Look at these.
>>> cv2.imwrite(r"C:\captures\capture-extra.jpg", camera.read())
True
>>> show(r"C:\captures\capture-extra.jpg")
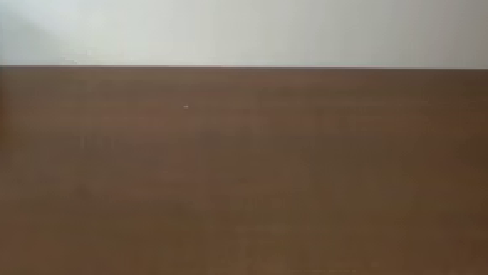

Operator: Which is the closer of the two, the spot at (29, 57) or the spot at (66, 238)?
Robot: spot at (66, 238)
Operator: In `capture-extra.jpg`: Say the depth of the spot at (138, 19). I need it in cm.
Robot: 59.7
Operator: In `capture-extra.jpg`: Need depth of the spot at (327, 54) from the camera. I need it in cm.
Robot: 63.8
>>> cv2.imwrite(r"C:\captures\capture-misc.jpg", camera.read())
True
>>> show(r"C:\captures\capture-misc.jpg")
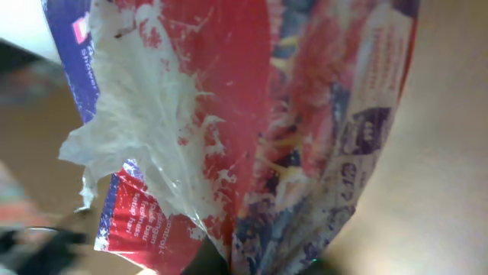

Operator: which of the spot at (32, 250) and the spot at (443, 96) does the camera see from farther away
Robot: spot at (32, 250)
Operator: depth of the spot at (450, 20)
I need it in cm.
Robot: 12.7
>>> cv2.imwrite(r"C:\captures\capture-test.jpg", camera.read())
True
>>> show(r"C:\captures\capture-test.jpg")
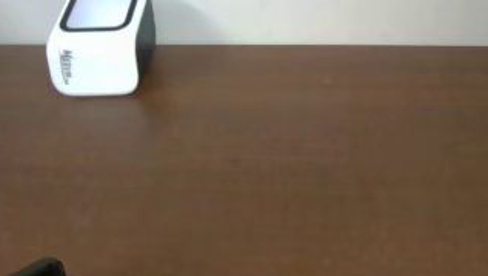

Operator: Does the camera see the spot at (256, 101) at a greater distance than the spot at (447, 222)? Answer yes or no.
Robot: yes
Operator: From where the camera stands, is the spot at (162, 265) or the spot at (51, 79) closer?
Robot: spot at (162, 265)
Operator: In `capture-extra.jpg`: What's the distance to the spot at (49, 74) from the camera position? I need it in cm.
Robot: 58.8
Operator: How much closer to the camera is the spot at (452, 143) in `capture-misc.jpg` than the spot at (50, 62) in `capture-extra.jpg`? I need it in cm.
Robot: 45.3
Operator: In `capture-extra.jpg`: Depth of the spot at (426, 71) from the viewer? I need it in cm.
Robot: 64.1
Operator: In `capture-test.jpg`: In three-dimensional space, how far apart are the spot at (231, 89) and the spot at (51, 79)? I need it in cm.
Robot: 18.3
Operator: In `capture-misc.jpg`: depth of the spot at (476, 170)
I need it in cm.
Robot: 15.7
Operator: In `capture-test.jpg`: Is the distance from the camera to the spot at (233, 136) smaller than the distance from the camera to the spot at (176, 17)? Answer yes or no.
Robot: yes
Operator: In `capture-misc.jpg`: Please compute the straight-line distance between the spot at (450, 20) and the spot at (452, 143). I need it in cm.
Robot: 7.9
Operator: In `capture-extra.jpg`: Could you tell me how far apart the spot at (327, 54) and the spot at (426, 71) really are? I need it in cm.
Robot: 11.0
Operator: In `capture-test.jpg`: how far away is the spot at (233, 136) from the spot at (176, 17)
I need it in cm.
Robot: 24.2
